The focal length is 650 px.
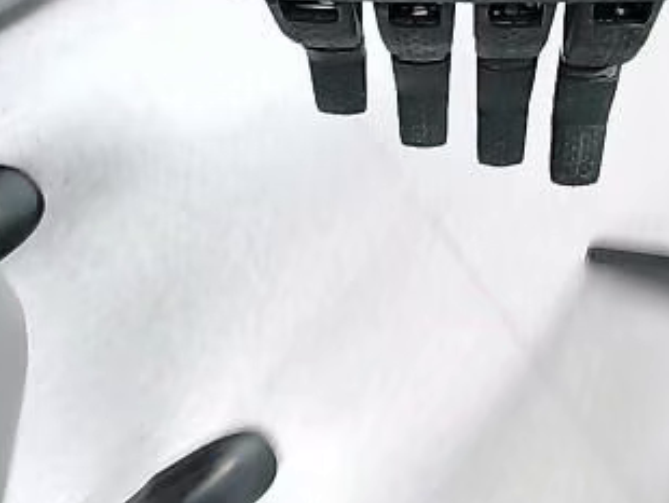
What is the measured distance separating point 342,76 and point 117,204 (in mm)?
437

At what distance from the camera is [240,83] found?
582 millimetres

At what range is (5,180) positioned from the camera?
0.531 meters

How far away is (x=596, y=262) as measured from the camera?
2.245 feet

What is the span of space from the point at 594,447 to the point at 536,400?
0.096 metres

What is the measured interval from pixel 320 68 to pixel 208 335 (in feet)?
1.500

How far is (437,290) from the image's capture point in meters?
0.636

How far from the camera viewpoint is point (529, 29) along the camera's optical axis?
0.399 ft

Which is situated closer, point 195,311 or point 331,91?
point 331,91

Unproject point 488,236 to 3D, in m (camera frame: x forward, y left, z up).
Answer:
(0.647, -0.156, 0.016)

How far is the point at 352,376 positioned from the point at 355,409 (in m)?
0.030

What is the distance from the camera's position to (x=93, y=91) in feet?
1.823

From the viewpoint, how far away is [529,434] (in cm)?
66.8

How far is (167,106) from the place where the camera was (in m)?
0.569

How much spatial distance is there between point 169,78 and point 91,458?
310 mm

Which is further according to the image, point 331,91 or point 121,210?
point 121,210

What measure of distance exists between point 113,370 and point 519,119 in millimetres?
479

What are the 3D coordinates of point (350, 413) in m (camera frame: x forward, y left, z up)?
(0.623, -0.018, -0.146)

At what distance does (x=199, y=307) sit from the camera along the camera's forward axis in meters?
0.588

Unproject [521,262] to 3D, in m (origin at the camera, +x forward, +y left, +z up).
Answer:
(0.658, -0.193, -0.011)
